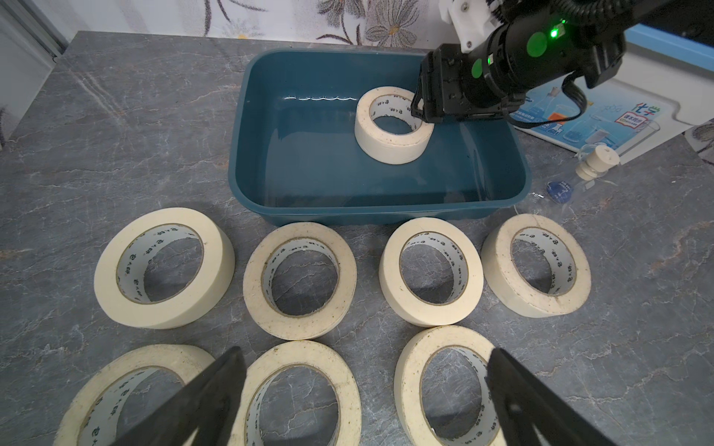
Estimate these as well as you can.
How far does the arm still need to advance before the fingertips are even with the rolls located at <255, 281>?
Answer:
About 5.4 inches, forward only.
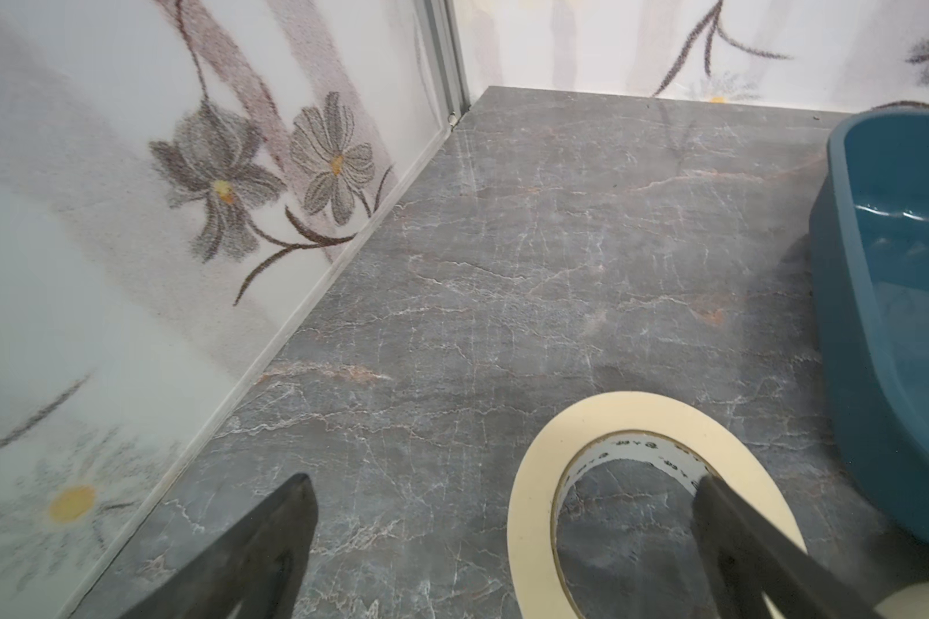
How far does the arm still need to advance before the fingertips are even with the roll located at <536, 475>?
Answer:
About 2.2 inches, forward only.
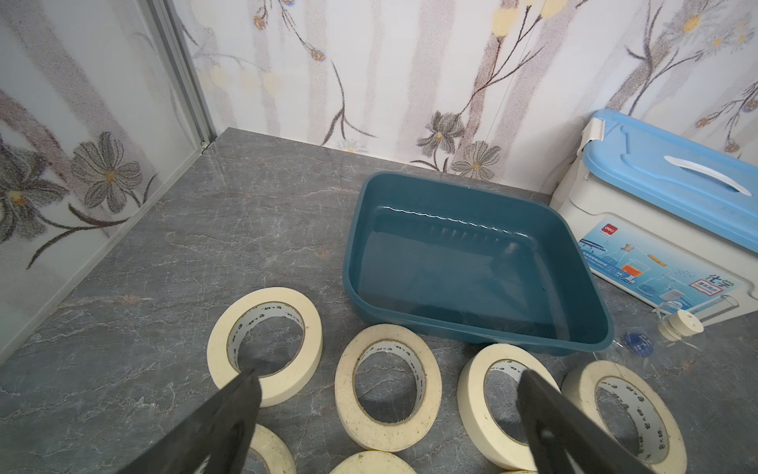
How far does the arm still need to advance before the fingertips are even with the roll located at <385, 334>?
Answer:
About 6.6 inches, forward only.
